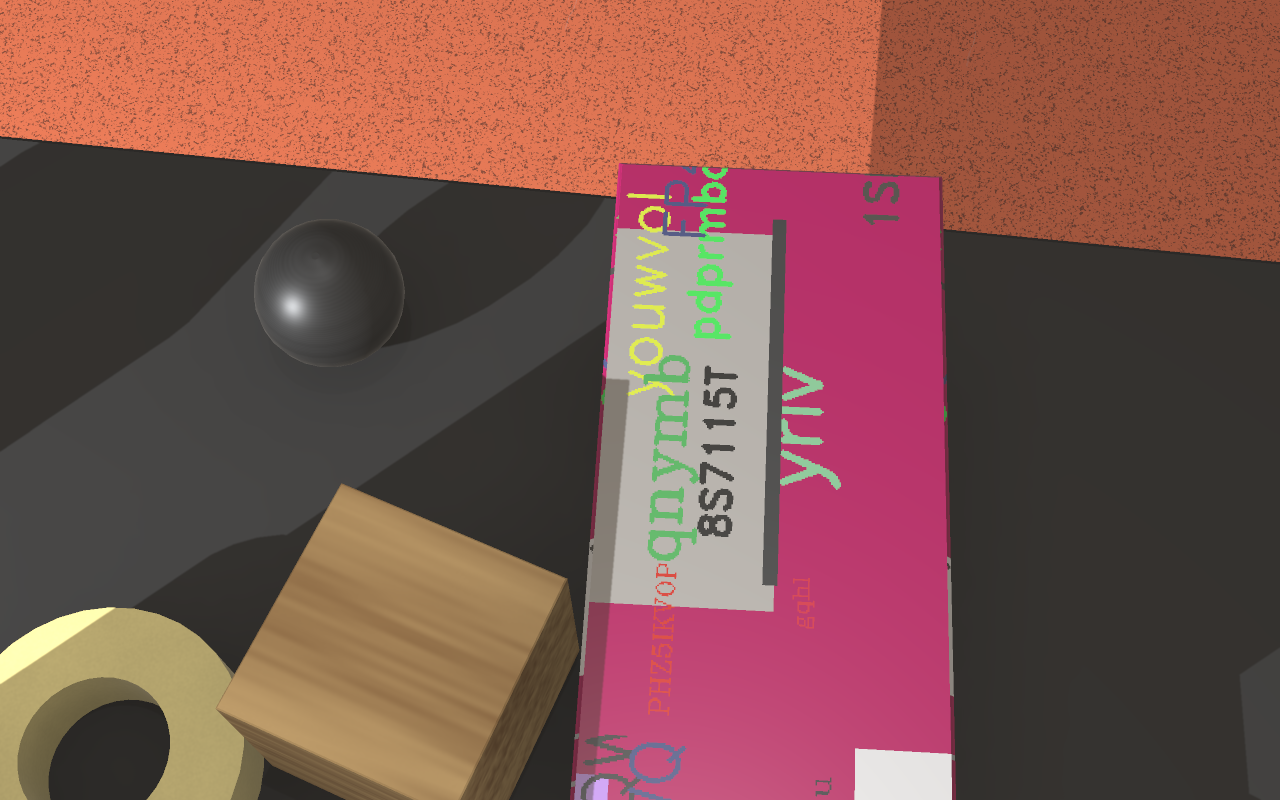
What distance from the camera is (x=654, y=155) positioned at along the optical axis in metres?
1.39

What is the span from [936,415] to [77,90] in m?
1.28

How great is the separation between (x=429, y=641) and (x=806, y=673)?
3.00 inches

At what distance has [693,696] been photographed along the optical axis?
0.29m

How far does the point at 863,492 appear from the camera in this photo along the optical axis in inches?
11.96

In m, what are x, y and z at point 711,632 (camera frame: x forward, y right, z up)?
(0.293, 0.013, -0.042)

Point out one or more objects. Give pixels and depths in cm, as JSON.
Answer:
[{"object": "ball", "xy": [329, 293], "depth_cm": 37.1}]

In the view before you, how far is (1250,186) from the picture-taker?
1372mm

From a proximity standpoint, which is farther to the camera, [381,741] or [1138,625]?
[1138,625]

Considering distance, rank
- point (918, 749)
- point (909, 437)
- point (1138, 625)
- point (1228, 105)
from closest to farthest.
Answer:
point (918, 749)
point (909, 437)
point (1138, 625)
point (1228, 105)

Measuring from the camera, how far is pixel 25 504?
386 mm

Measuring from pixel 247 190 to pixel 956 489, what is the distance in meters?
0.20

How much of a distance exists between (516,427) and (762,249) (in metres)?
0.09

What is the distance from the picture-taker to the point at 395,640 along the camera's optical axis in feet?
1.04

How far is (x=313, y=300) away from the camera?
1.218 ft

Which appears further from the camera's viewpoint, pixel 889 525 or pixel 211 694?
pixel 211 694

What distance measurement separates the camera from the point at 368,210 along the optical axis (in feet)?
1.38

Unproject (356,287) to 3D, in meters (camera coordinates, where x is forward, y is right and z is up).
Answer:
(0.373, -0.065, 0.026)
